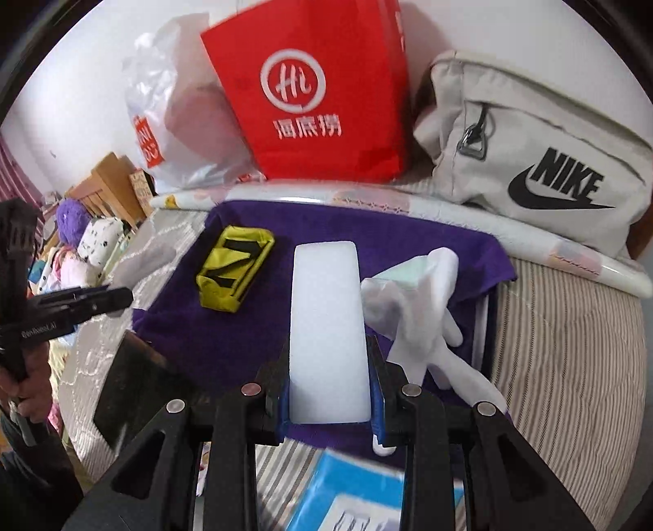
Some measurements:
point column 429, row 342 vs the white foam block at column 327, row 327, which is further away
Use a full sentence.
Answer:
When point column 429, row 342 and the white foam block at column 327, row 327 are compared by camera distance, the farther is point column 429, row 342.
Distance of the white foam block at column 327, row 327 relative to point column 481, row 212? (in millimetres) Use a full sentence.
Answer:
Taking depth into account, point column 481, row 212 and the white foam block at column 327, row 327 are 216 millimetres apart.
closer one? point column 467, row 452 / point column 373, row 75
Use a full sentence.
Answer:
Of point column 373, row 75 and point column 467, row 452, the one nearer the lens is point column 467, row 452.
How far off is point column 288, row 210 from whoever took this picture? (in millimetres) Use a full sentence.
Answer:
The distance from the camera to point column 288, row 210 is 277 millimetres.
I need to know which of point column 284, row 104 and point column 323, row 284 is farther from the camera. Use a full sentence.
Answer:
Depth comparison of point column 284, row 104 and point column 323, row 284: the farther is point column 284, row 104.
